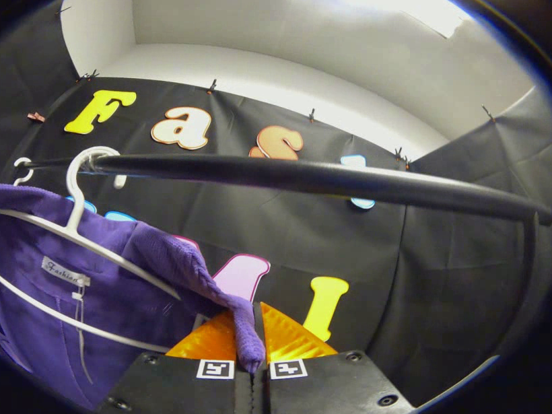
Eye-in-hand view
Distance, the spot at (268, 194) to the spot at (421, 256) in centimeters? Leave out the unit. 69.6
Which is the more faraway one, the spot at (421, 256) or the spot at (309, 59)? spot at (309, 59)
If you measured from the camera, how much farther would the spot at (237, 113) be than the spot at (268, 194) in centimeters? Leave out the unit. 11.2
The spot at (273, 40) is how far from the spot at (309, 59) in centimeters? Leave out the unit. 37.5
